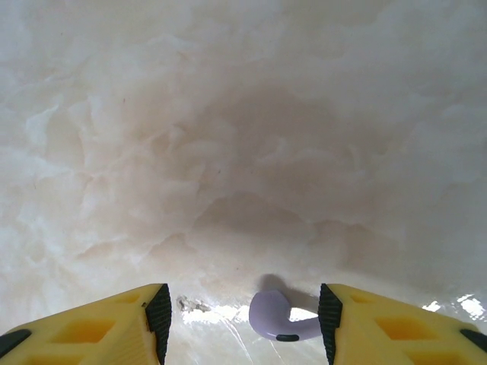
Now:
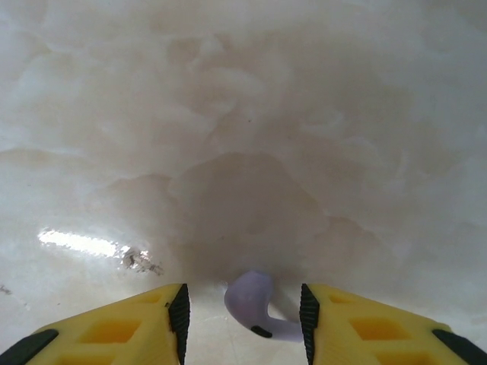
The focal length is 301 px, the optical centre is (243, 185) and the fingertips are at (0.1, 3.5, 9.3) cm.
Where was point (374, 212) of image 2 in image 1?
[351, 206]
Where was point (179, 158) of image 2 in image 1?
[185, 217]
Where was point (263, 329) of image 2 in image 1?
[288, 335]
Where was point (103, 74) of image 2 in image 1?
[122, 180]
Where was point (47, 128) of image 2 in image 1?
[104, 226]
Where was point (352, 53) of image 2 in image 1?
[270, 91]
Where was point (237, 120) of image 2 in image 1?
[211, 175]
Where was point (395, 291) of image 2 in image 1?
[409, 276]
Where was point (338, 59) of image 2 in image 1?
[262, 101]
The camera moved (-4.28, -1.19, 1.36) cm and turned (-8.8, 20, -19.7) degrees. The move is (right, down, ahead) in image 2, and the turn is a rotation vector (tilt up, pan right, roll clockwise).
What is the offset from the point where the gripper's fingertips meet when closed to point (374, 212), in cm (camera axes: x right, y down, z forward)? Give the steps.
Same point in image 1: (351, 206)
Lens distortion: small
With the camera's turn undone = (351, 206) rotated by (8.8, -20, 19.7) degrees = (238, 176)
Shift in x = 238 − 374 = -136 px
Pixels from centre = 238 − 243 = -5 px
Depth = (focal length × move right − pixels from centre × move ahead) ÷ shift = (301 × (-4.28) − (-5) × 1.36) ÷ (-136) = (-1288.28 − (-6.8)) ÷ (-136) = -1281.48 ÷ (-136) = 9.4 cm
Right of the camera = (x − centre x) × depth ÷ focal length = (374 − 243) × 9.4 ÷ 301 = 4.1 cm
Down from the camera = (y − centre y) × depth ÷ focal length = (212 − 185) × 9.4 ÷ 301 = 0.8 cm
From the fingertips = (right, down, depth) − fingertips = (4.1, 0.8, 9.4) − (0.1, 3.5, 9.3) = (4.0, -2.7, 0.1) cm
Between the fingers? no
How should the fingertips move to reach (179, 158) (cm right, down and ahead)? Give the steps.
Same point in image 1: (185, 217)
Lens distortion: small
With the camera's turn undone = (185, 217) rotated by (8.8, -20, 19.7) degrees = (64, 128)
Shift in x = 64 − 179 = -115 px
Pixels from centre = 64 − 243 = -179 px
Depth = (focal length × move right − pixels from centre × move ahead) ÷ shift = (301 × (-4.28) − (-179) × 1.36) ÷ (-115) = (-1288.28 − (-243.44)) ÷ (-115) = -1044.84 ÷ (-115) = 9.1 cm
Right of the camera = (x − centre x) × depth ÷ focal length = (179 − 243) × 9.1 ÷ 301 = -1.9 cm
Down from the camera = (y − centre y) × depth ÷ focal length = (158 − 185) × 9.1 ÷ 301 = -0.8 cm
From the fingertips = (right, down, depth) − fingertips = (-1.9, -0.8, 9.1) − (0.1, 3.5, 9.3) = (-2.0, -4.3, -0.2) cm
Between the fingers? no
